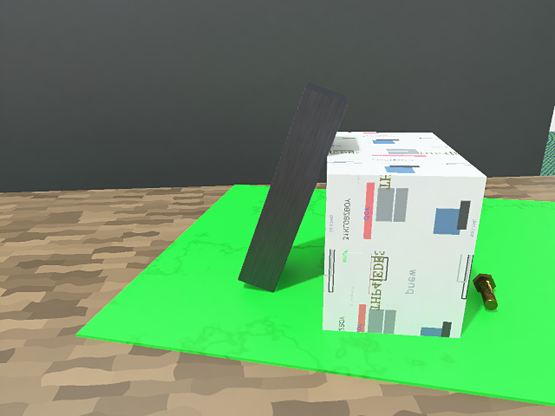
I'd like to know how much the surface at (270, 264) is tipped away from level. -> 90°.
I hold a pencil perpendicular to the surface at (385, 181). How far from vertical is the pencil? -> 90°.
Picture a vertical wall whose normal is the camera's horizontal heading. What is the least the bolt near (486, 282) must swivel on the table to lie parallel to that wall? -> 74°.
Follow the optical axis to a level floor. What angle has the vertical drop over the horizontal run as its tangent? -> 20°.
